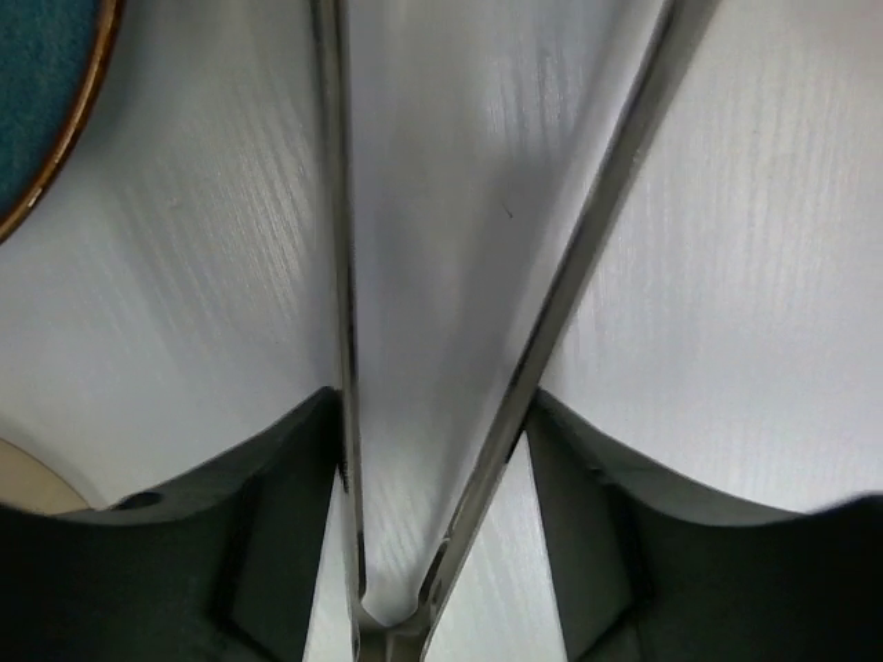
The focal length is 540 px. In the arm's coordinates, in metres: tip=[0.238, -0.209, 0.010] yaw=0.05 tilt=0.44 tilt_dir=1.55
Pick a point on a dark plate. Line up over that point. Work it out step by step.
Dark plate: at (57, 42)
Spot straight below the gripper: (436, 398)
Gap right in the picture: about -0.066 m
Gap up in the picture: about 0.086 m
Picture right, in the arm's axes = (cos(yaw), sin(yaw)) = (cos(0.05), sin(0.05)) = (0.999, 0.050)
Picture up, in the arm's axes = (-sin(yaw), cos(yaw)) = (-0.050, 0.999)
Move = gap right * picture right + gap up * picture up = -0.066 * (0.999, 0.050) + 0.086 * (-0.050, 0.999) = (-0.070, 0.083) m
Goal = tip + move = (0.238, -0.209) + (-0.070, 0.083) = (0.168, -0.126) m
Length of the move = sqrt((-0.070)^2 + 0.083^2) = 0.109 m
Lined up before the move (within 0.02 m)? 0.109 >= 0.02, so no
